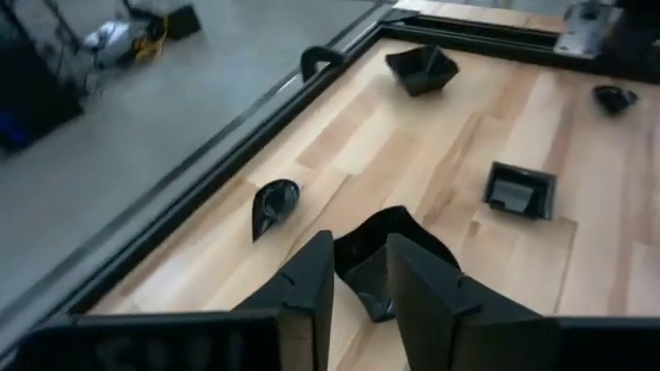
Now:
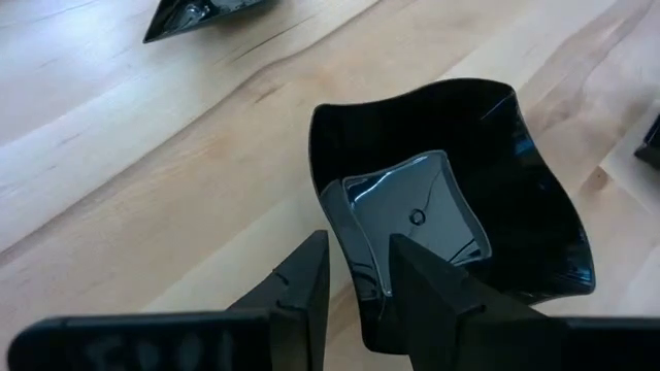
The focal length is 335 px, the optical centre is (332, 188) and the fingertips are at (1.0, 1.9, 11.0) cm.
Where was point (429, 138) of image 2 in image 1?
[379, 239]
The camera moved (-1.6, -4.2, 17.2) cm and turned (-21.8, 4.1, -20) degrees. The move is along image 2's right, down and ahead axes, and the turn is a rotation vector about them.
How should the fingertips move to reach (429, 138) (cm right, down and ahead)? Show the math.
Same point in image 1: (379, 239)
Lens distortion: small
Without the rotation = (379, 239) rotated by (21.8, -4.1, 20) degrees = (357, 121)
Disparity in x = 357 - 429 = -72 px
Pixels from centre = 357 - 332 = 25 px
Depth = (focal length * move right - pixels from centre * move ahead) / disparity = (335 * (-1.6) - 25 * 17.2) / (-72) = (-536 - 430) / (-72) = -966 / (-72) = 13.4 cm
Right of the camera = (x - centre x) * depth / focal length = (429 - 332) * 13.4 / 335 = 3.9 cm
Down from the camera = (y - centre y) * depth / focal length = (138 - 188) * 13.4 / 335 = -2.0 cm
From the fingertips = (right, down, depth) - fingertips = (3.9, -2.0, 13.4) - (1.0, 1.9, 11.0) = (2.9, -3.9, 2.4) cm
Between the fingers? no
